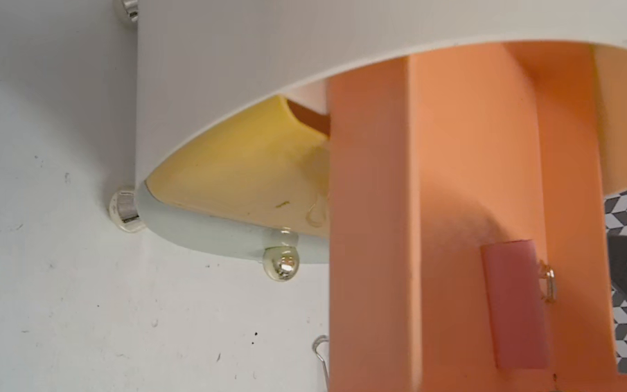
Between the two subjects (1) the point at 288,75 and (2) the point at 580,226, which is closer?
(1) the point at 288,75

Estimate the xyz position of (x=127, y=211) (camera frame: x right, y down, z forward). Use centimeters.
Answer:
(-11.2, 1.0, 27.0)

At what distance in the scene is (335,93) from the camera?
151 mm

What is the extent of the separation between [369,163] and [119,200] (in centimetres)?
18.6

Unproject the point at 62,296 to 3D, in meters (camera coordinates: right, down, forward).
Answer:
(-0.138, 0.052, 0.235)

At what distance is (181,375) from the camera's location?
0.280 m

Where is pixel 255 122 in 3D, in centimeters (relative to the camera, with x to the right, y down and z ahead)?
(-1.8, -2.0, 14.6)

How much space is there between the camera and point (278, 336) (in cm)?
35.2

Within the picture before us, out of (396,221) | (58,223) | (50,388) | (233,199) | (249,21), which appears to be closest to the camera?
(396,221)

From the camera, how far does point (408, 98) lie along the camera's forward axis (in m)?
0.134

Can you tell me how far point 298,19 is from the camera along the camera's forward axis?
0.142m

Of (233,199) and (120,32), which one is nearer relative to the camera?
(233,199)

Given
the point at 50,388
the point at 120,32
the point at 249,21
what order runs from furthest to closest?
the point at 120,32
the point at 50,388
the point at 249,21

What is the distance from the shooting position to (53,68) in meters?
0.260

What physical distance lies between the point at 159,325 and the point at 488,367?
18.4 centimetres

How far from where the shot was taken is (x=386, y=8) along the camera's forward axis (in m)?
0.134

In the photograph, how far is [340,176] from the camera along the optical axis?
0.473 ft

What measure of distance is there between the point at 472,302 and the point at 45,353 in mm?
212

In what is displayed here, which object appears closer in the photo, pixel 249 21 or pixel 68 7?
pixel 249 21

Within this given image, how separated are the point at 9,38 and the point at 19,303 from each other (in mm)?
136

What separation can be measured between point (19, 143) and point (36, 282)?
2.83 inches

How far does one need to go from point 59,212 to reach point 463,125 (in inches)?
8.35

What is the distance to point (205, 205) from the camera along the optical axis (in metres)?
0.196
